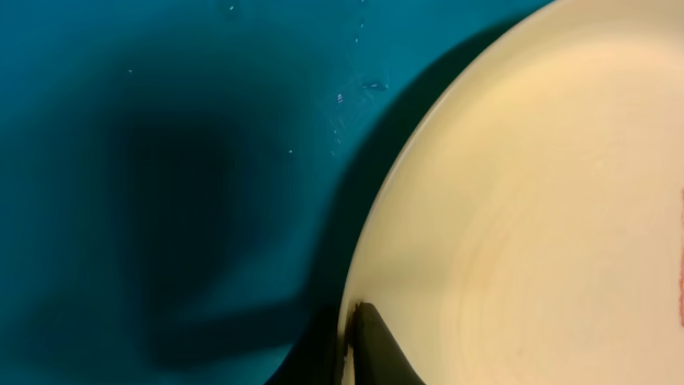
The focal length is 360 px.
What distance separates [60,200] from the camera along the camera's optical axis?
0.080 m

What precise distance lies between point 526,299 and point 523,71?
0.067 metres

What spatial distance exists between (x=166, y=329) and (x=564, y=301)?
0.116 m

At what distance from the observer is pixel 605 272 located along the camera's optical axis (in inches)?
4.47

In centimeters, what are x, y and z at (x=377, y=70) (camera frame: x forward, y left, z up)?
(9.0, -0.9, 3.1)

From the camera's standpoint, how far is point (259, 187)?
0.089 m

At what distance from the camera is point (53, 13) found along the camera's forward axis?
0.075 metres

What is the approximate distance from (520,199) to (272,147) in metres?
0.071

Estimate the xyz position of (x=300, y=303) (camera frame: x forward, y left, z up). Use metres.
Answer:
(0.093, 0.011, -0.029)

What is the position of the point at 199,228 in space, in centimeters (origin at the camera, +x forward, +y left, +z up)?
(8.7, 3.5, -0.9)

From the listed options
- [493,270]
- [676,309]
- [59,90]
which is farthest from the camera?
[676,309]

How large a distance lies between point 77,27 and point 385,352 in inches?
3.64

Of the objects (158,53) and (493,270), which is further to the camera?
(493,270)

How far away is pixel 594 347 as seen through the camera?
116 millimetres

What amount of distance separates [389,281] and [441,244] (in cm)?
1.8

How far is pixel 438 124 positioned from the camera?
3.61 inches

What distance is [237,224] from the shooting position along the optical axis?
8.9 cm

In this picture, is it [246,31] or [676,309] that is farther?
[676,309]

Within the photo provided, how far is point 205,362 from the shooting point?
9.2cm

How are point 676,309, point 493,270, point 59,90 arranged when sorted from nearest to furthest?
point 59,90 → point 493,270 → point 676,309

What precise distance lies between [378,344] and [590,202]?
0.084 m

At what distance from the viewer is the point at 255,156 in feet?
0.287
